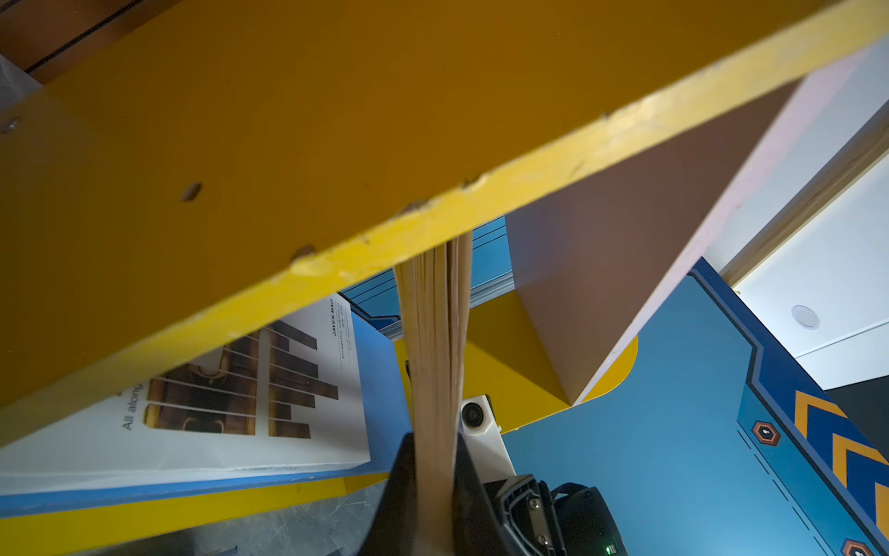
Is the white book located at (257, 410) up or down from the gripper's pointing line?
Move down.

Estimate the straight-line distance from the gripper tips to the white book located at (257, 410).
16.1 cm in a straight line.

